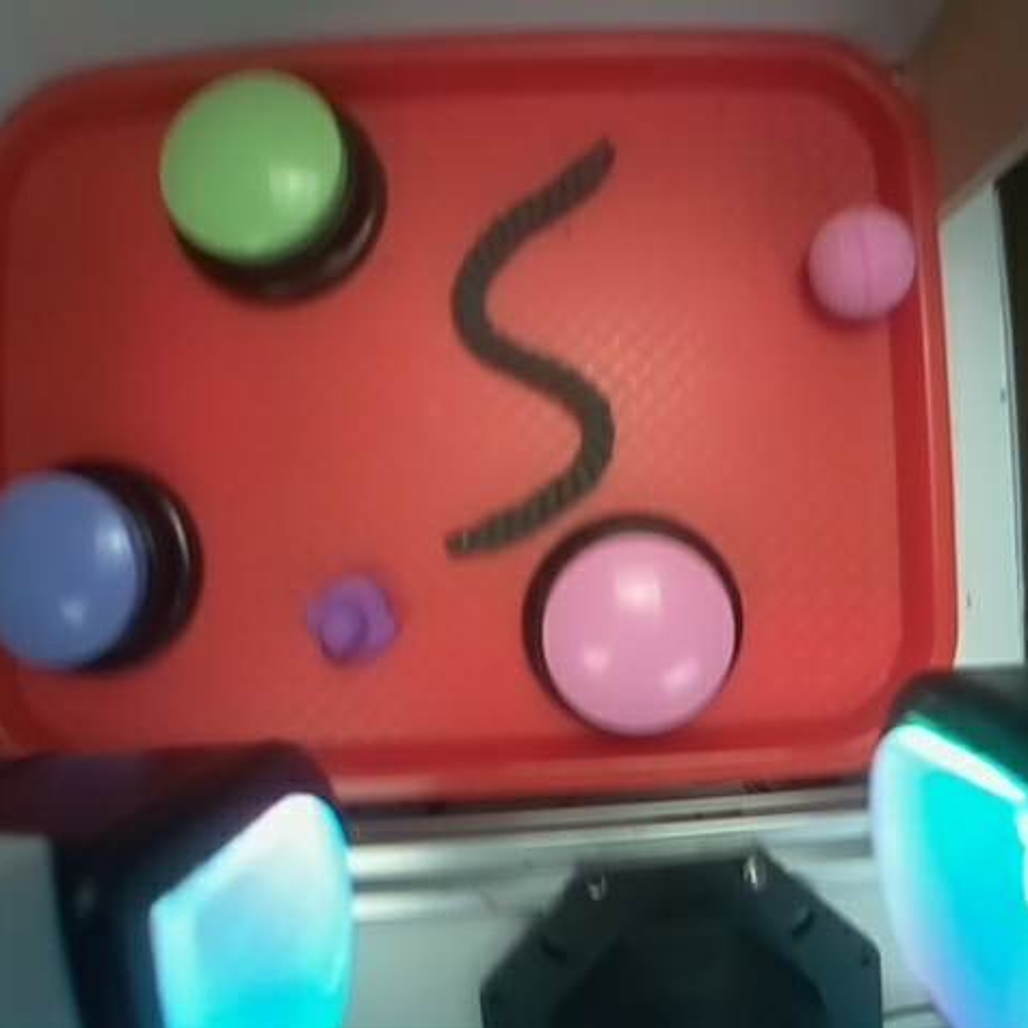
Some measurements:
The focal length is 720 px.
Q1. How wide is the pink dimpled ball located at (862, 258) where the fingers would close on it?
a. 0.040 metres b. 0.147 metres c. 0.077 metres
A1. a

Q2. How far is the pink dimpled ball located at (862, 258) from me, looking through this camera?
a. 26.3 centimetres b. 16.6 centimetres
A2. a

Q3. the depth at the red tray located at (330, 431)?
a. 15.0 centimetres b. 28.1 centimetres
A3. b

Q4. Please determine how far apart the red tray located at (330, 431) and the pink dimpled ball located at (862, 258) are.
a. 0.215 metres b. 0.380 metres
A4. a

